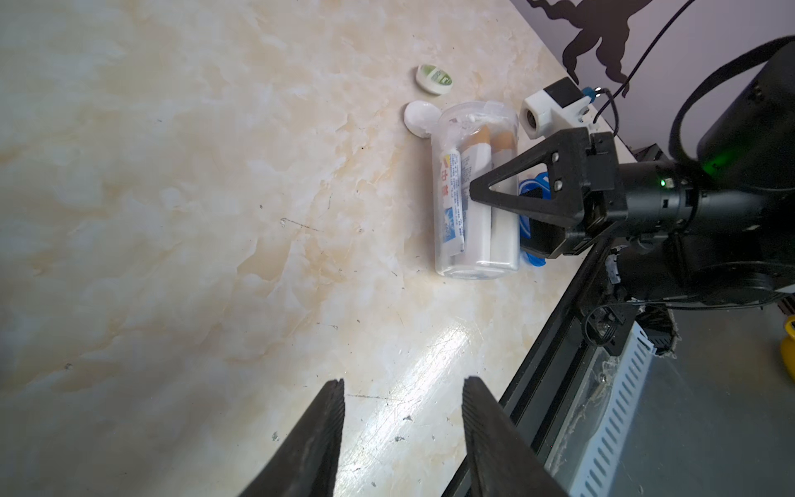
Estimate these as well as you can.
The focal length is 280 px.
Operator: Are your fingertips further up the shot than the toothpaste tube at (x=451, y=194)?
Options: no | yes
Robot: no
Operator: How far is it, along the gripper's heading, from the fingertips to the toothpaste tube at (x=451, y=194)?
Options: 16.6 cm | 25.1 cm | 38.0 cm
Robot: 16.6 cm
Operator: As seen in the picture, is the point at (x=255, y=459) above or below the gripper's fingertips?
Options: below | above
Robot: below
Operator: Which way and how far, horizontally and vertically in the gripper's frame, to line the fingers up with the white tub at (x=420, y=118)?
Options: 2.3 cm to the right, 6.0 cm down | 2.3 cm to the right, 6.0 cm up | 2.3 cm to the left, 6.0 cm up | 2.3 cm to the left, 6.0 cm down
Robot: 2.3 cm to the right, 6.0 cm up
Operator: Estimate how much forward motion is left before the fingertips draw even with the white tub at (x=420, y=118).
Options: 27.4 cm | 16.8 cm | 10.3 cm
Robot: 27.4 cm
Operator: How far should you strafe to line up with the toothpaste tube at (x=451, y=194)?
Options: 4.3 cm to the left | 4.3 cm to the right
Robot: 4.3 cm to the right
